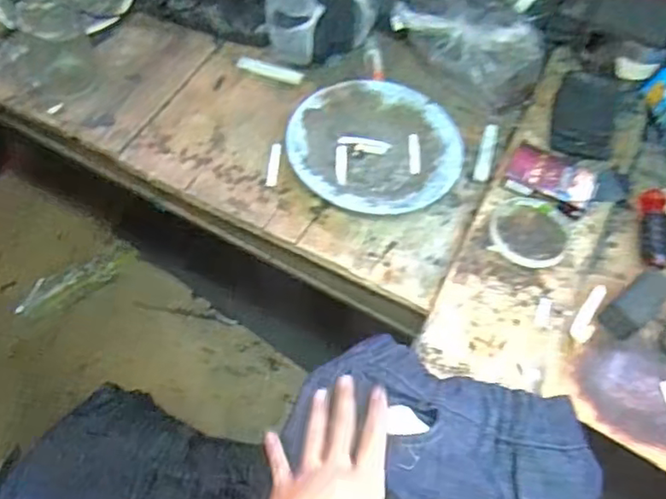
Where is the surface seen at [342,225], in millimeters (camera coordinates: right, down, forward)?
(10, -25, 669)

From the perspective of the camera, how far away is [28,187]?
1.500 m

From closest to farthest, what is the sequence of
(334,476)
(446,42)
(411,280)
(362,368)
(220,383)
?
(334,476) → (362,368) → (411,280) → (446,42) → (220,383)

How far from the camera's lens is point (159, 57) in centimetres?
77.5

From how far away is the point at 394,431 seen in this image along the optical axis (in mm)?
483

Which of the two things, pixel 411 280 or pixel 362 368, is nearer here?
pixel 362 368

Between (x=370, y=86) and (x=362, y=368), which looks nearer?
(x=362, y=368)

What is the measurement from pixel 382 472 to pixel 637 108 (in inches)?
22.84

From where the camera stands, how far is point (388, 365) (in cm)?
54.7

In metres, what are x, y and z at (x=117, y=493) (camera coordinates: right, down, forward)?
(-0.297, 0.336, 0.826)

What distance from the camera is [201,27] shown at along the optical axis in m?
0.784

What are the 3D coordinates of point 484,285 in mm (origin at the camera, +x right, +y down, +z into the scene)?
(153, 37, 629)

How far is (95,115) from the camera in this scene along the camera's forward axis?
705 mm

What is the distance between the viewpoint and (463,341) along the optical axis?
1.942ft

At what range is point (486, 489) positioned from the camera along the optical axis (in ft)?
1.622

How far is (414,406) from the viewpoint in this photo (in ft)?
1.714

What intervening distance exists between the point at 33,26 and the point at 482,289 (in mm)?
568

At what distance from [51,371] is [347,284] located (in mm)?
931

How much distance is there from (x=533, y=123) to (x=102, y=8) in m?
0.551

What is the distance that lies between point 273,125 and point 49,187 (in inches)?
39.87

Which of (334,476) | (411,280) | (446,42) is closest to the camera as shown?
(334,476)

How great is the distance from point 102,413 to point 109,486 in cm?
10.2

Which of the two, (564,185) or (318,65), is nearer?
(564,185)
